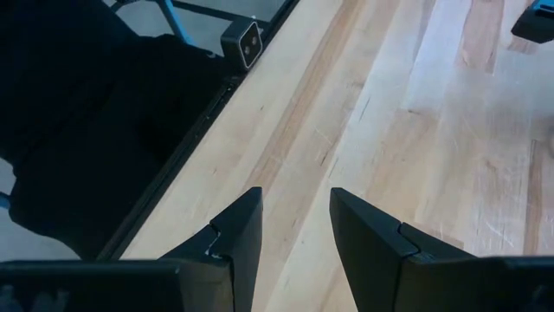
The range from the camera to the surface at column 85, row 135 is 529mm.
Between the surface at column 448, row 287 and the surface at column 16, row 29, the one more in the foreground is the surface at column 448, row 287.
Of the two, the surface at column 93, row 94 and the surface at column 250, row 222, the farther is the surface at column 93, row 94.
The camera is separated from the surface at column 512, row 117 by 298mm.
In this image, the depth of the surface at column 503, row 141 is roughly 285mm.
The distance of the surface at column 250, row 222 from the surface at column 503, row 141 is about 318mm.
The surface at column 448, row 287 and the surface at column 16, row 29 are 702mm apart.
The surface at column 93, row 94 lies at a distance from the surface at column 85, row 135 of about 94mm.
